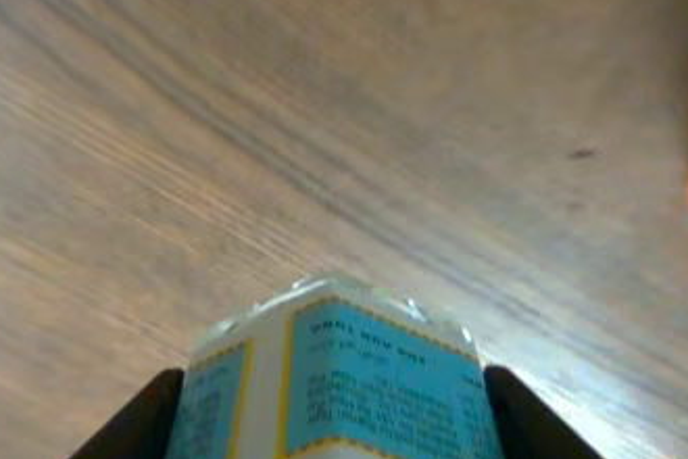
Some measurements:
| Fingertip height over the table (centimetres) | 10.6 |
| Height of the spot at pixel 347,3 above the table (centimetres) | 0.0 |
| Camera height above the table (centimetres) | 18.4 |
